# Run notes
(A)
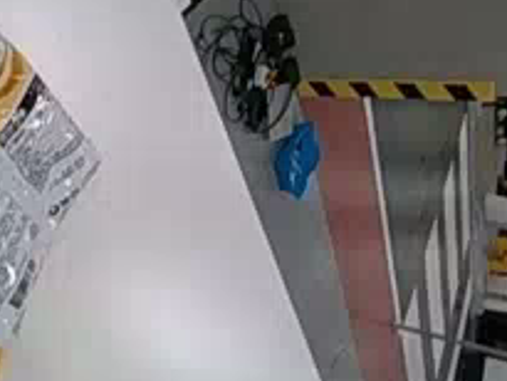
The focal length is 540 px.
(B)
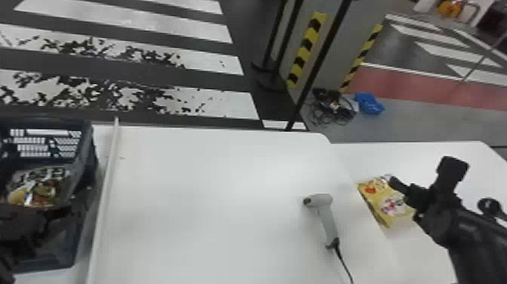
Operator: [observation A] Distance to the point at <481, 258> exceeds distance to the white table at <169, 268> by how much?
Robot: ~8.33 meters.
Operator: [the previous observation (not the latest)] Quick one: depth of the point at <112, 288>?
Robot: ~0.49 meters.
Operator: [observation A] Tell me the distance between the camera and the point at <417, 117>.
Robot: ~4.75 meters.
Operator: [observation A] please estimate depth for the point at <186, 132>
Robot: ~0.56 meters.
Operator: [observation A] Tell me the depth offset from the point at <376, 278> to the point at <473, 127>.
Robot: ~3.19 meters.
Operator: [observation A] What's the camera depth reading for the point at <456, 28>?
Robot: ~2.02 meters.
